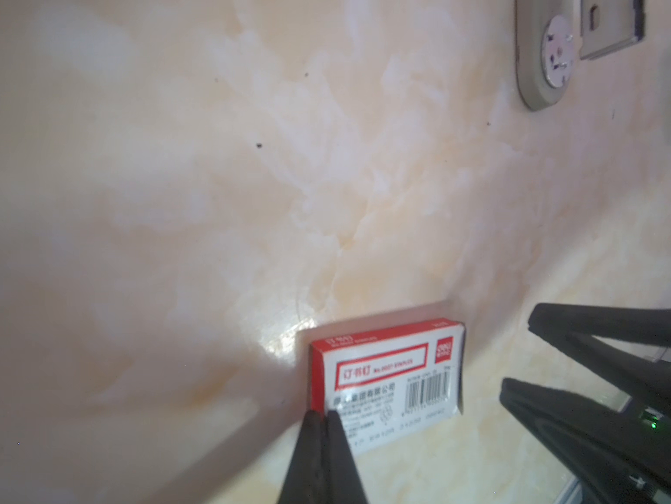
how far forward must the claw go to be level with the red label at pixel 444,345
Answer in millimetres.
31 mm
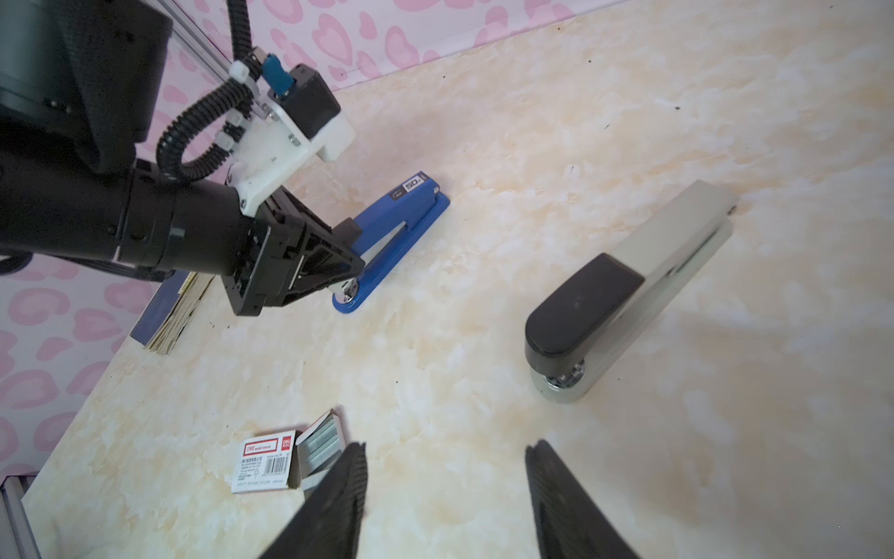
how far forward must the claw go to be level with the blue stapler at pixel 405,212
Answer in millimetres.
224 mm
